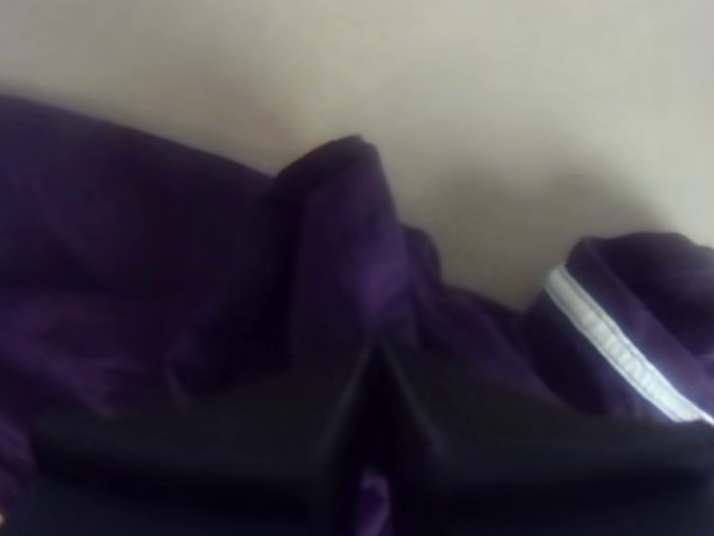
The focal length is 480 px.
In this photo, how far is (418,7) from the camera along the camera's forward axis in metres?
0.199

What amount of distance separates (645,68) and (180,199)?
21.2 cm

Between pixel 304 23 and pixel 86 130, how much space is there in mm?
125

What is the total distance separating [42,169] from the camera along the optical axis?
0.211 meters

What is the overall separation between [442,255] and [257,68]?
12.3cm

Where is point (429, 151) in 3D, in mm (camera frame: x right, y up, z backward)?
(29, 46, -186)

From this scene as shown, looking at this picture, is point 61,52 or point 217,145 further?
point 61,52

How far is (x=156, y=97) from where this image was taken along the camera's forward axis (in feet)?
0.721

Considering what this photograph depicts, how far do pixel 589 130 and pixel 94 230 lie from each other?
0.218 m

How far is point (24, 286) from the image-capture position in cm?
19.5

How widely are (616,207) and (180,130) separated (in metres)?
0.195

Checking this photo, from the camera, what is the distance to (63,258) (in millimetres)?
195

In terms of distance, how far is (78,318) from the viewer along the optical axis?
7.21 inches

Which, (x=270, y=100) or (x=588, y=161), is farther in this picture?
(x=270, y=100)

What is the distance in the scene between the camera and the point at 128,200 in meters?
0.197

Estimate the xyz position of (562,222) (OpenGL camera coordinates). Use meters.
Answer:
(0.078, 0.016, -0.171)

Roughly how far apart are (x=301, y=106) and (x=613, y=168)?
134 millimetres

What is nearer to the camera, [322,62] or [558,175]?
[558,175]

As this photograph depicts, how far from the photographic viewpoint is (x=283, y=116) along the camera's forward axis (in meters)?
0.202

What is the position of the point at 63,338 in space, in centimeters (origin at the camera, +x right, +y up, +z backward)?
(-12.8, -3.3, -18.2)

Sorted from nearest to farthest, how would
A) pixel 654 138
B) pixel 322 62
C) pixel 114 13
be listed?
pixel 654 138
pixel 322 62
pixel 114 13

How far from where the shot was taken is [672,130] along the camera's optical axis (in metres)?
0.166

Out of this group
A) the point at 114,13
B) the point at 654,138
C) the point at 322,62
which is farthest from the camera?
the point at 114,13
